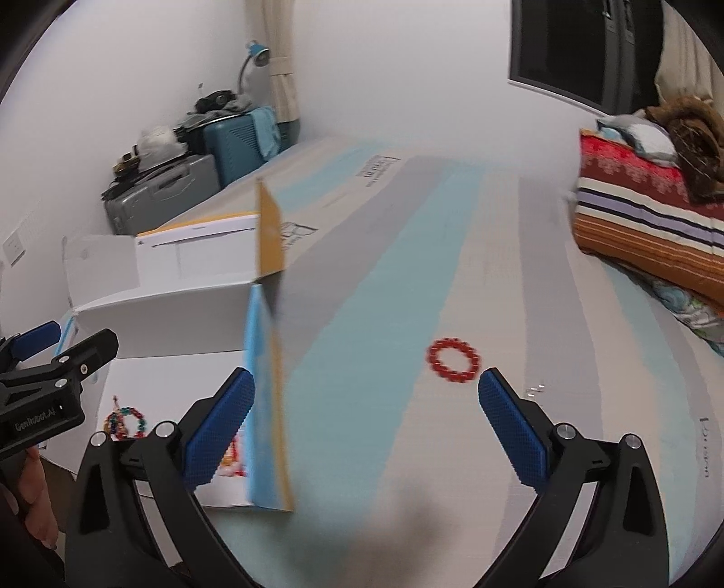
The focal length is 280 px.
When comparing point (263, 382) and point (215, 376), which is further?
point (215, 376)

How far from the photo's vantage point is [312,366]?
35.8cm

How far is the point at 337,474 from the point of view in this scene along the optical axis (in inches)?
9.99

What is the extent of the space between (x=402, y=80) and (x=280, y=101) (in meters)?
0.558

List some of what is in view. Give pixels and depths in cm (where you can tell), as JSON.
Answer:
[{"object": "red bead bracelet", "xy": [454, 361]}, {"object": "bedspread", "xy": [588, 407], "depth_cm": 29.2}]

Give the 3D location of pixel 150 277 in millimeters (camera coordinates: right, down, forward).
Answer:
(-470, -37, 460)

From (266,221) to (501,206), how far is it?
727 millimetres

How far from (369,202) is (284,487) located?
0.724 metres

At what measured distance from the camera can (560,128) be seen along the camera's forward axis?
778 millimetres

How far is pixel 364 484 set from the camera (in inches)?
9.68

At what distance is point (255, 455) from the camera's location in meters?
0.174

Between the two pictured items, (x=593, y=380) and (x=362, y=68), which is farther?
(x=362, y=68)

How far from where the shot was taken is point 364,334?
404 millimetres

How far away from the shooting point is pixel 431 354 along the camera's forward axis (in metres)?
0.376

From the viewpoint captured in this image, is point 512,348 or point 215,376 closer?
point 215,376

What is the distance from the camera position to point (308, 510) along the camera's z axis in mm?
220

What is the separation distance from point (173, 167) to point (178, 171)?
0.141 ft

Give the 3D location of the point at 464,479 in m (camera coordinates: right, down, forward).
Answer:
(0.104, 0.203, 0.245)
